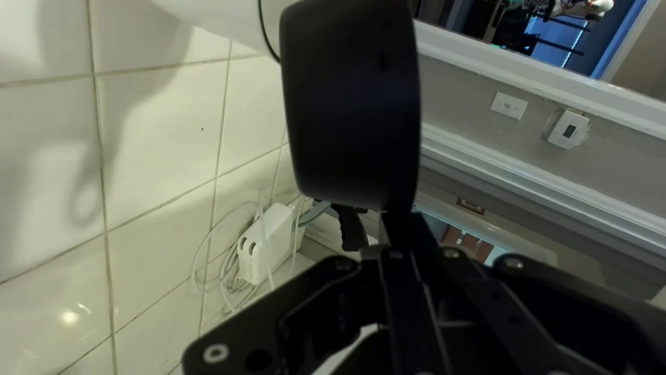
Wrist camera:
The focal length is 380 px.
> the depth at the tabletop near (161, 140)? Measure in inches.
11.3 inches
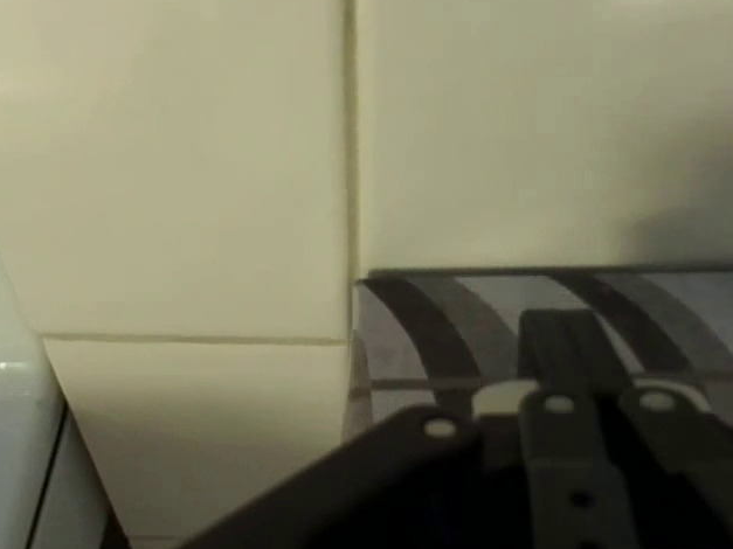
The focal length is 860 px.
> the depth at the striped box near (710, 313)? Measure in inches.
8.0 inches
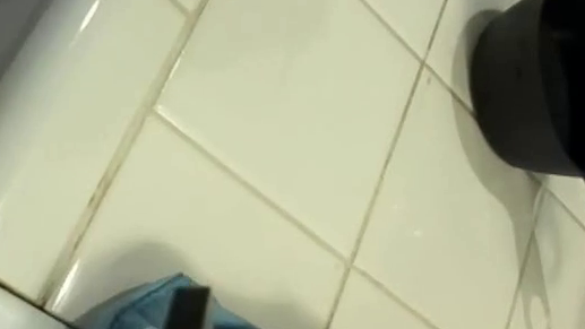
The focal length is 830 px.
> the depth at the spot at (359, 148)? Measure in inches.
14.2 inches
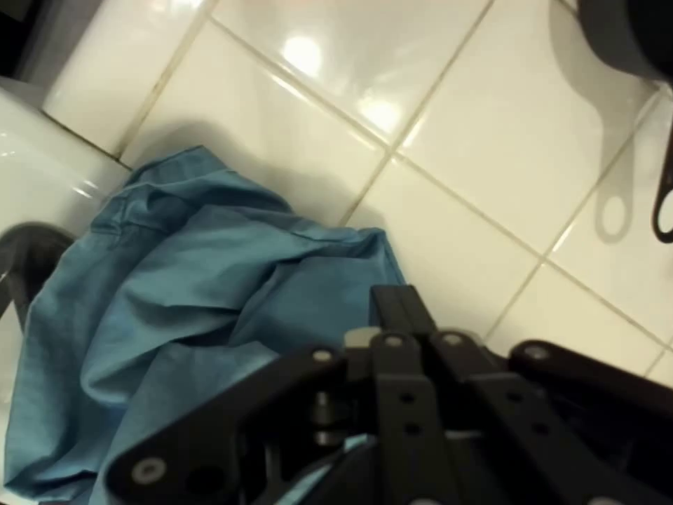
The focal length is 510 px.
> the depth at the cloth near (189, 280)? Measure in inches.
8.3 inches
